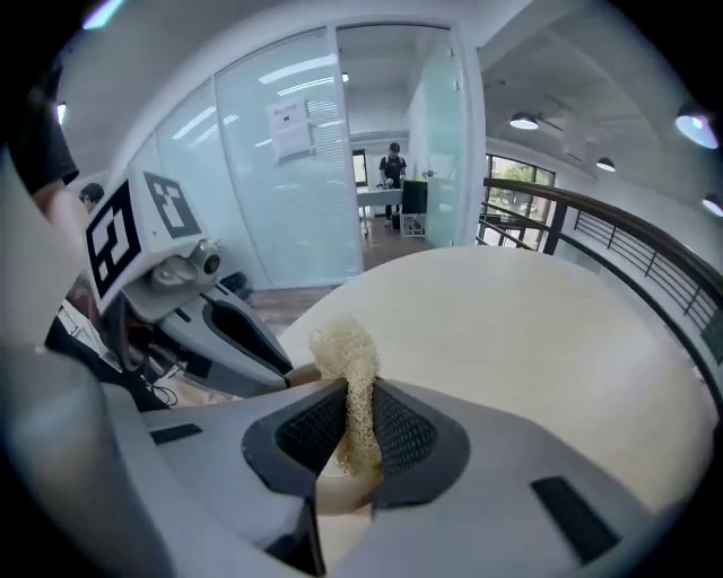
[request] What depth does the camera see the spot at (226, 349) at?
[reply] The camera is separated from the spot at (226, 349) by 98 mm.
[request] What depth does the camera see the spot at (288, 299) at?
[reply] The camera is separated from the spot at (288, 299) by 1619 mm.
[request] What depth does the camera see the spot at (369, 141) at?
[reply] The camera is separated from the spot at (369, 141) by 3219 mm.
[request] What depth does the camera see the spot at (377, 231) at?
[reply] The camera is separated from the spot at (377, 231) by 3199 mm.
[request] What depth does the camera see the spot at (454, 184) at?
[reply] The camera is separated from the spot at (454, 184) by 1240 mm.
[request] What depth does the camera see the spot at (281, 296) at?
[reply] The camera is separated from the spot at (281, 296) by 1680 mm.
